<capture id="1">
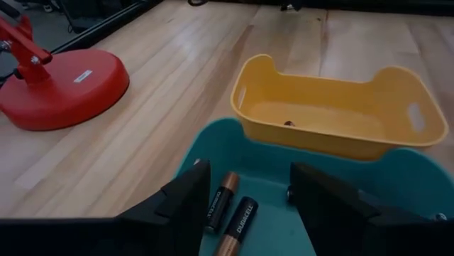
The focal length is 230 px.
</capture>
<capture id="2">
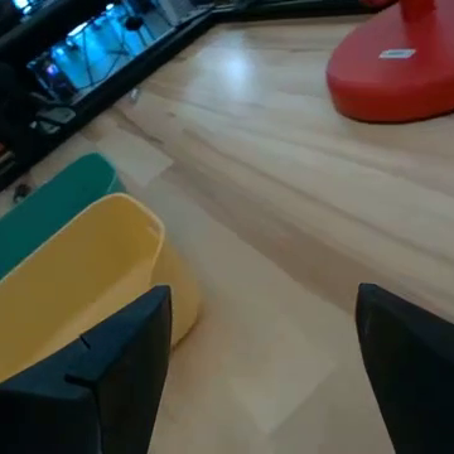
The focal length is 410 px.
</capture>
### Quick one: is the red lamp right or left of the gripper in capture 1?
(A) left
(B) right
(A) left

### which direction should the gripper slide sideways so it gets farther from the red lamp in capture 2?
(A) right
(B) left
(B) left

